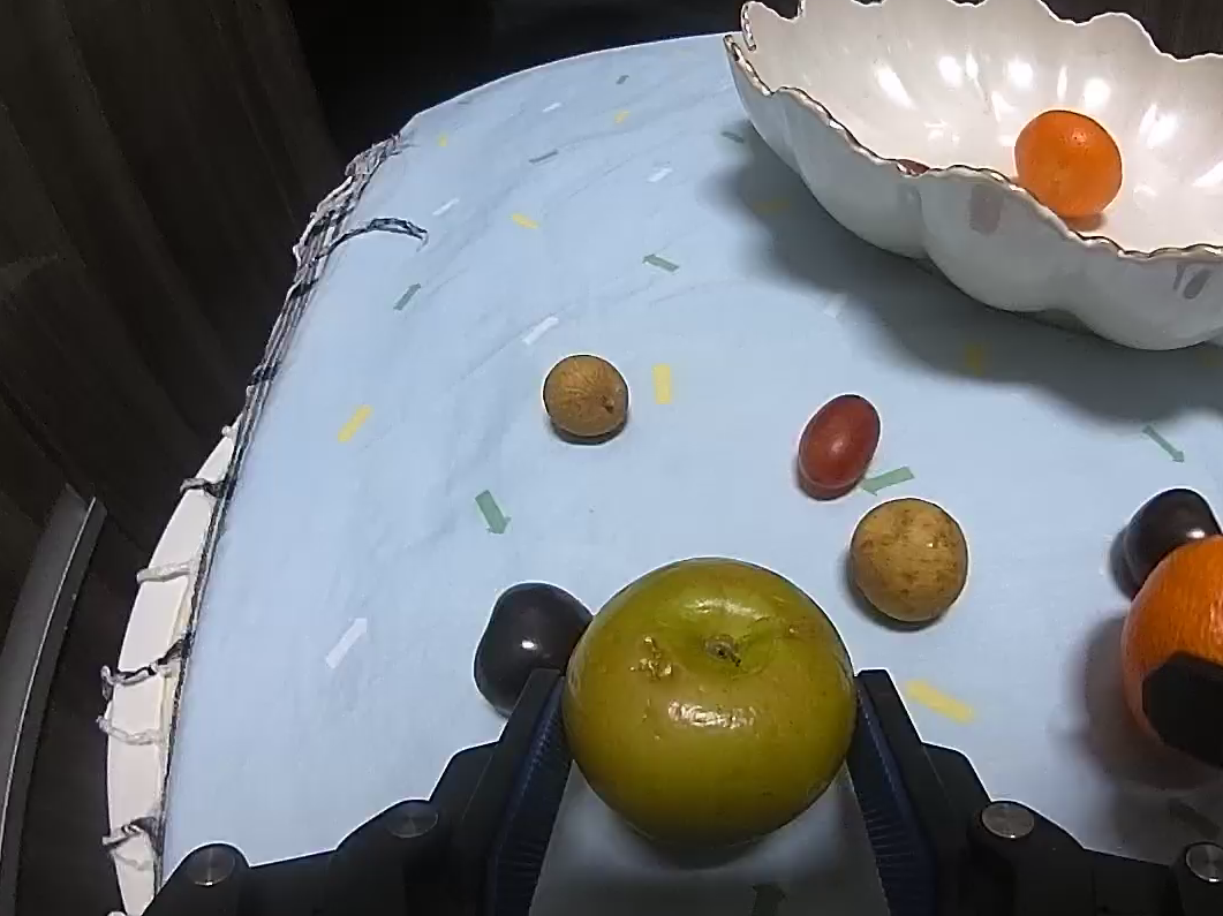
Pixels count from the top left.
Is there more horizontal room between the red tomato seen at (840, 437) and the left edge of the photo than between it and the right edge? Return JSON.
=> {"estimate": "yes"}
If a torch held at the camera lights two identical objects, which ends up lit more strongly, the red tomato seen at (840, 437) or the green apple? Return JSON.
=> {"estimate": "the green apple"}
Scanning this photo from bottom to top, which do you reach first, the red tomato seen at (840, 437) or the green apple? Return JSON.
=> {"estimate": "the green apple"}
If a function returns true when its first argument is farther from the camera, does `check(the green apple, the red tomato seen at (840, 437))` return true? Return JSON.
=> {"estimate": "no"}
